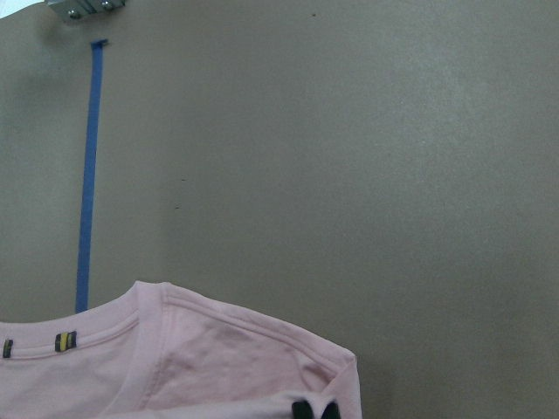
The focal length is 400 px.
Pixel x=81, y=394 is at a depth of 26.9 cm.
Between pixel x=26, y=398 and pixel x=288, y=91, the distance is 28.4 cm.
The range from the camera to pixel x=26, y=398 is 27.8 cm.
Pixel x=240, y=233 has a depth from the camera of 27.5 cm.
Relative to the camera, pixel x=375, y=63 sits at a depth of 28.5 cm.
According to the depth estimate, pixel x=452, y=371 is 22.4 cm from the camera.
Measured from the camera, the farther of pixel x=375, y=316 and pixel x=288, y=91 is pixel x=288, y=91.
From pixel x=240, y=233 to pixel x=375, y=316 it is 10.2 cm.
